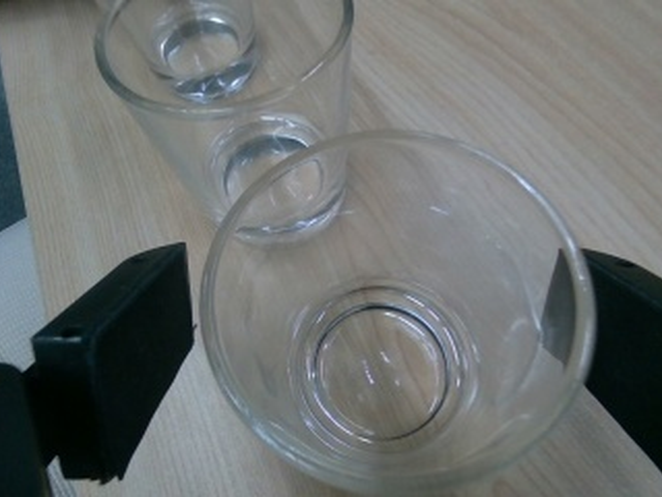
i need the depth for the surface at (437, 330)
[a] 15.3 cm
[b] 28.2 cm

a

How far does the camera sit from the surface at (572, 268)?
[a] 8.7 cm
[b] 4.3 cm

a

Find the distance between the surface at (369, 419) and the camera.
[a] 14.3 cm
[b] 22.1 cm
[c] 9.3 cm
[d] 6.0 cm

a

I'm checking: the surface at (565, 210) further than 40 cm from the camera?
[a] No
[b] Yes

a

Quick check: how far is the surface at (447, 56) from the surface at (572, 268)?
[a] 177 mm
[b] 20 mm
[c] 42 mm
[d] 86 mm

a

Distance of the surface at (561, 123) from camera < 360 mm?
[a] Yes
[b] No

a

